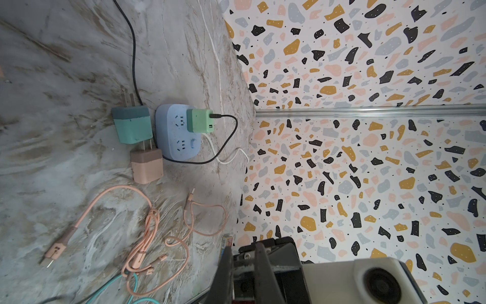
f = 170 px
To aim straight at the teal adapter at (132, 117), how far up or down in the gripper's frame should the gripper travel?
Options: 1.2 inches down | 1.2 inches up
1.2 inches up
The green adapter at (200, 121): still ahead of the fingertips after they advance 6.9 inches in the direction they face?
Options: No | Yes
Yes
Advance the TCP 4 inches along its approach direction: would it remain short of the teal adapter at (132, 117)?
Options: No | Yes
Yes
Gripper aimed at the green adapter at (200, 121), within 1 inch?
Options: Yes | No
No
